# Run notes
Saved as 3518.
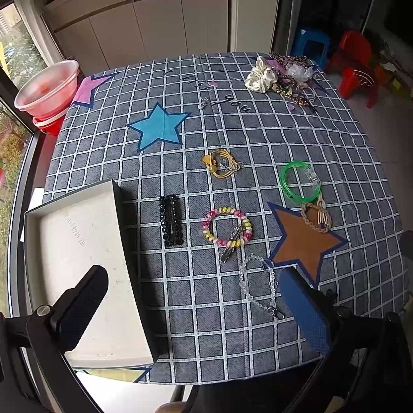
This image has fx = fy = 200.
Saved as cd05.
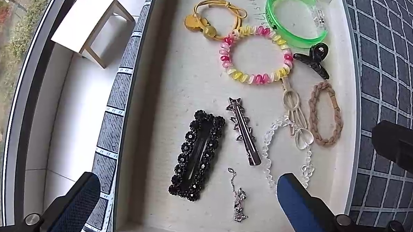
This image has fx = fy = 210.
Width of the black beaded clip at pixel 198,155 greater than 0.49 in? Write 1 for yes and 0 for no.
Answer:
1
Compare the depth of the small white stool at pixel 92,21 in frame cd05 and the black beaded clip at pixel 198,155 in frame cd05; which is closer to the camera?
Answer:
black beaded clip
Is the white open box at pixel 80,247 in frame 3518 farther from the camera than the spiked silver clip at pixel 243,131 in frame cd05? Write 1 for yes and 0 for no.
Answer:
1
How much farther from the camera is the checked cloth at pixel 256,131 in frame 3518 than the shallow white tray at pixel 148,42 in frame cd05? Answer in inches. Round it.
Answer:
7
